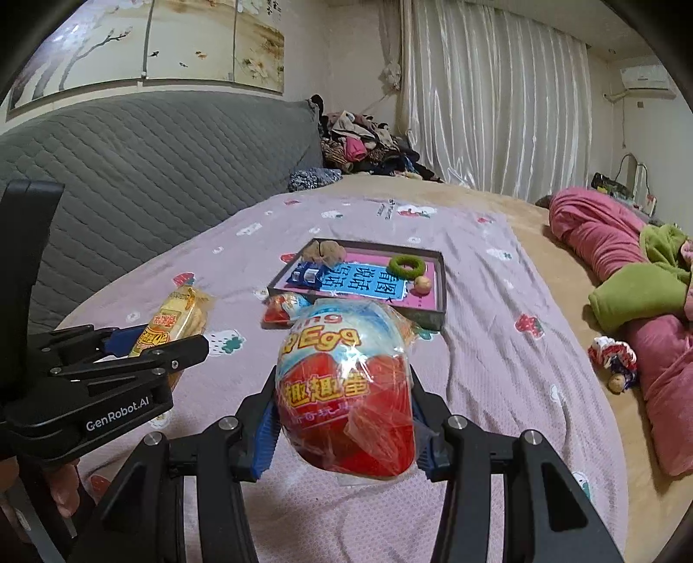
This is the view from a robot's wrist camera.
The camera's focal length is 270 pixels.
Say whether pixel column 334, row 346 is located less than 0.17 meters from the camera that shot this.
yep
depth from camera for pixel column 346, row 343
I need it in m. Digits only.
0.087
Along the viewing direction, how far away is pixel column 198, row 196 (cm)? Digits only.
81.3
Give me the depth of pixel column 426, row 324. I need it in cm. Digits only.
40.5
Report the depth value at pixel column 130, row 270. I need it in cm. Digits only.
59.2
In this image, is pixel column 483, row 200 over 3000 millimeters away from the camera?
nope
